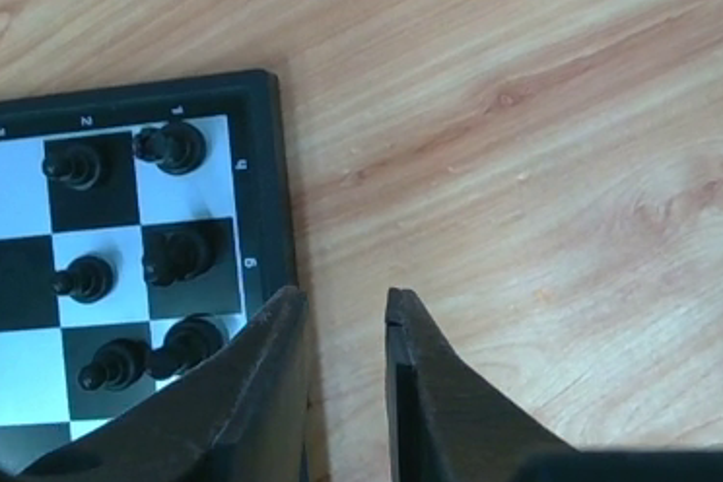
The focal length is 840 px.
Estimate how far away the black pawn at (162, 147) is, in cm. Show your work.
Real span: about 2.3 cm
Edges: (135, 147), (206, 147)
Span in pixels = 206 - 135 = 71 px
Depth = focal length * real span / span in pixels = 840 * 2.3 / 71 = 27.2 cm
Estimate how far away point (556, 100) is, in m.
0.273
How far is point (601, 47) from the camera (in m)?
0.271
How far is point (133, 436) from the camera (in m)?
0.082
